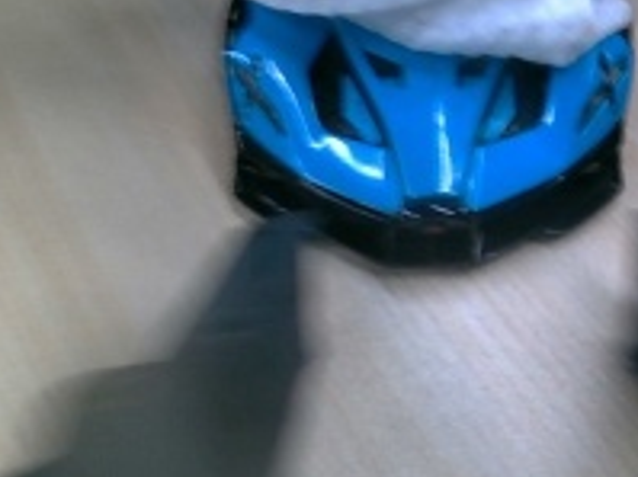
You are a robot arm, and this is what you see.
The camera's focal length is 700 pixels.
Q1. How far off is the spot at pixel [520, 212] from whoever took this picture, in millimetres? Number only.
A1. 107

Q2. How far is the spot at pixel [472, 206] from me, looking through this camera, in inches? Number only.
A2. 4.1

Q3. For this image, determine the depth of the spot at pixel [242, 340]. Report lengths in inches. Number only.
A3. 2.7

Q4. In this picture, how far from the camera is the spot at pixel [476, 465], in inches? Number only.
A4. 3.9

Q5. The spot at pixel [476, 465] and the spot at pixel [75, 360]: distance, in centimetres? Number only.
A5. 6.4

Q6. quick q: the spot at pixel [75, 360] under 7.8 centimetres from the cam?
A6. No

